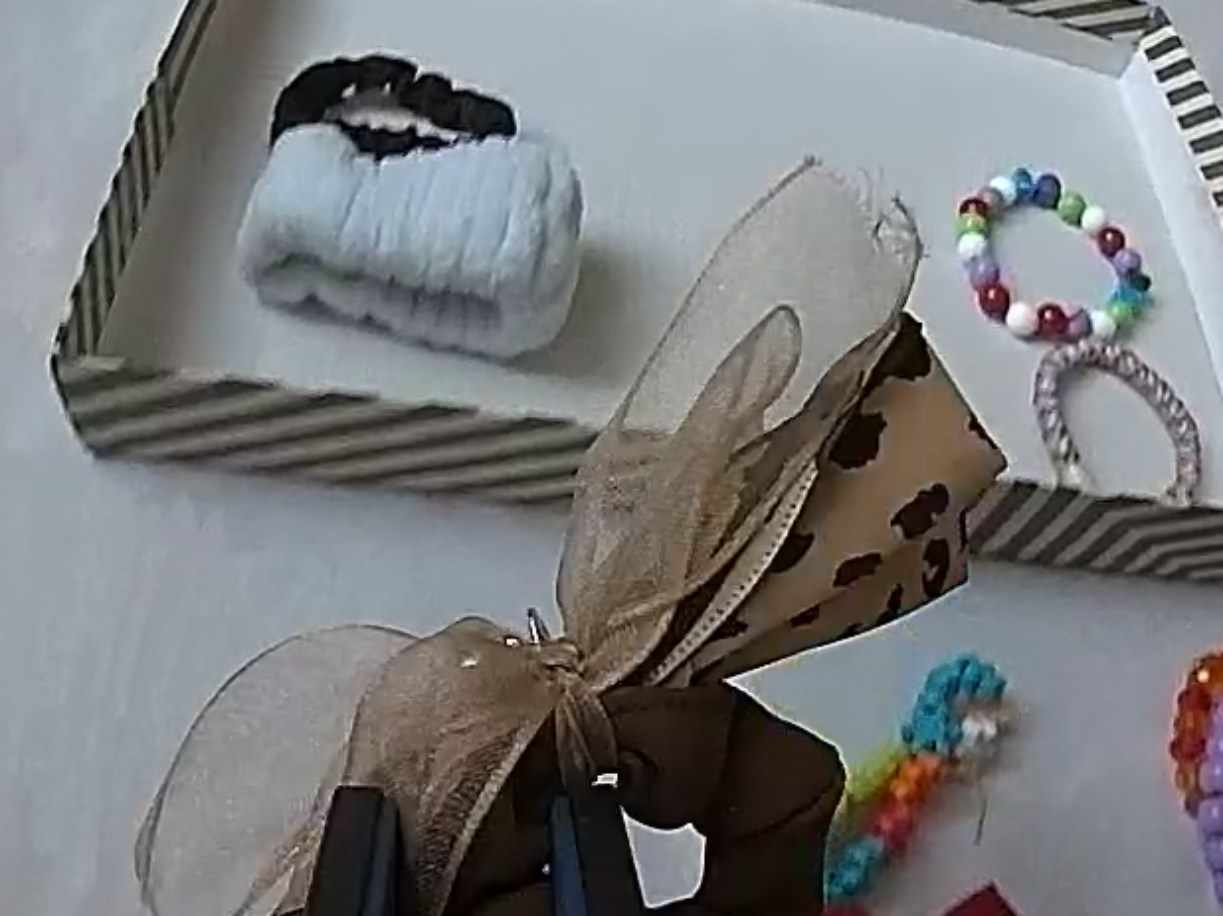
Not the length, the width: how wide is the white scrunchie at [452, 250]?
0.045 meters.
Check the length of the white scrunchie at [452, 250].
0.079 meters.
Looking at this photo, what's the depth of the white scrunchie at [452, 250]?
0.270 meters.
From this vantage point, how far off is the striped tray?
0.262 meters.
